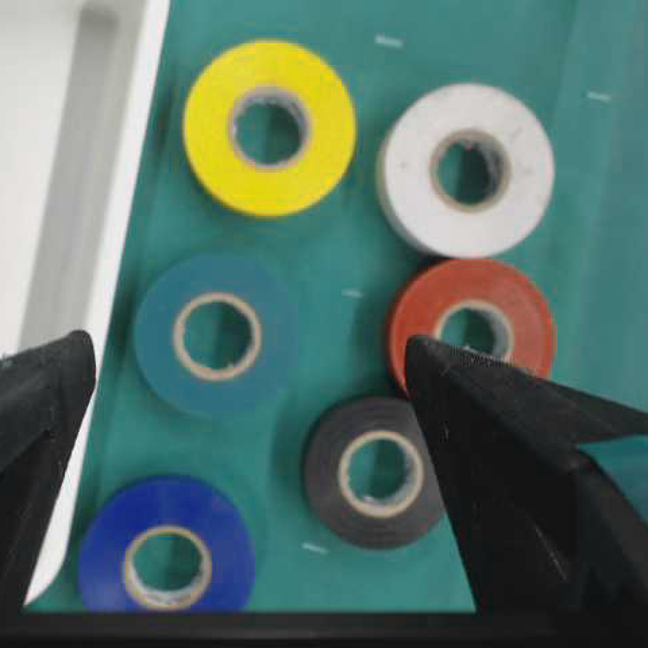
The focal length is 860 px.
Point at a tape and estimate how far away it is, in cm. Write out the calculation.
Location: (277, 73)
Opposite edges: (270, 41), (270, 216)
Size in the image = 216 - 41 = 175 px
Real size: about 7.7 cm
Depth = focal length * real size / size in the image = 860 * 7.7 / 175 = 37.8 cm
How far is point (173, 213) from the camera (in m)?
0.39
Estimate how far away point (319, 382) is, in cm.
39.6
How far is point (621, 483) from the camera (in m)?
0.08
